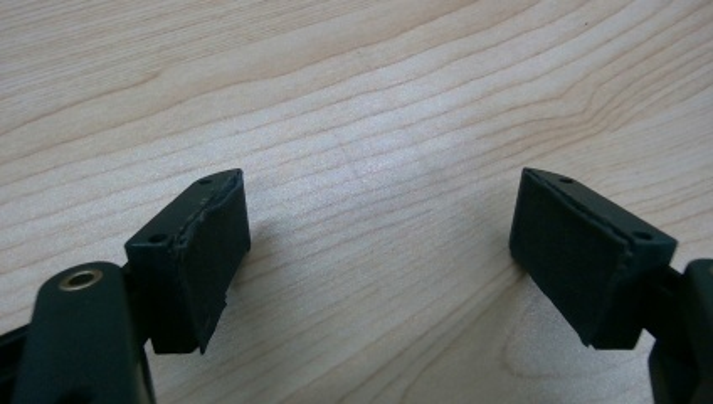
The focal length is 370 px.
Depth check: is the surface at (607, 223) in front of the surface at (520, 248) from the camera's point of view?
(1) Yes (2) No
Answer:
1
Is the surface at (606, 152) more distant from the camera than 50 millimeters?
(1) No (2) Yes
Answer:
2
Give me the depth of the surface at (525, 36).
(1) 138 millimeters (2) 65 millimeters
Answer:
1
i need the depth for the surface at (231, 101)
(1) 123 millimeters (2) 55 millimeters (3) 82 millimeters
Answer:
1
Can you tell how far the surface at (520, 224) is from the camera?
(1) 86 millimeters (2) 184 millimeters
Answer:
1
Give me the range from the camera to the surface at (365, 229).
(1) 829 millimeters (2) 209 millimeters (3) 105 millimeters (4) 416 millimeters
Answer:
3
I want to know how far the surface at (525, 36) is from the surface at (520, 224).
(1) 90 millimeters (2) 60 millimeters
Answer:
1
